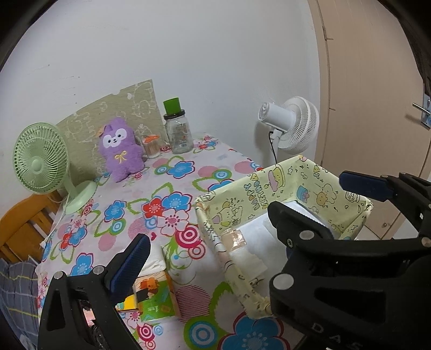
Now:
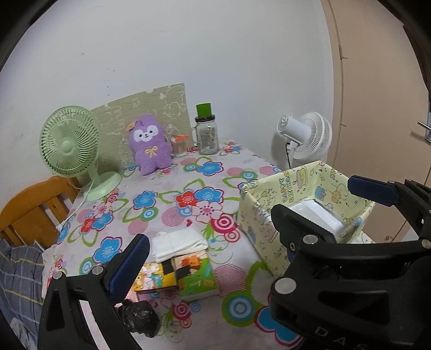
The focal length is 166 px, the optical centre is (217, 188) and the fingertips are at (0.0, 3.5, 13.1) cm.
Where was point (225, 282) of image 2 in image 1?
[187, 305]
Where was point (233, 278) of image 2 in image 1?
[195, 301]
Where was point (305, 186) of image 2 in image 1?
[282, 188]
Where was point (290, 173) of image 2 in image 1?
[259, 176]
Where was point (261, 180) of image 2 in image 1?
[220, 189]
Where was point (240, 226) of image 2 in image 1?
[203, 240]
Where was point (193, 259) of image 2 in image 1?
[151, 281]
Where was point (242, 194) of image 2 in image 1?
[195, 210]
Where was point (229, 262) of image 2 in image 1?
[191, 283]
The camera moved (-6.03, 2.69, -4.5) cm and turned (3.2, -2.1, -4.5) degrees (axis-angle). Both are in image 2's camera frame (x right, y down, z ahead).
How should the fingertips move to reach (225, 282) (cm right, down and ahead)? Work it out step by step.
In image 1: (187, 305)
Lens distortion: too large to triangulate
Depth by eye ≈ 22.2 cm
Right of the camera ≈ 1.2 cm
Down from the camera ≈ 14.2 cm
From the fingertips = (right, down, depth) - fingertips = (1.2, 14.2, 22.2) - (0.0, 3.5, 13.1) = (1.2, 10.7, 9.1) cm
If I closed now, would that point be between the fingertips? no
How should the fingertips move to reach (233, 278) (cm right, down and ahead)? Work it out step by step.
In image 1: (195, 301)
Lens distortion: too large to triangulate
Depth by eye ≈ 22.6 cm
Right of the camera ≈ 2.4 cm
Down from the camera ≈ 13.7 cm
From the fingertips = (right, down, depth) - fingertips = (2.4, 13.7, 22.6) - (0.0, 3.5, 13.1) = (2.4, 10.2, 9.5) cm
If I closed now, would that point be between the fingertips? no
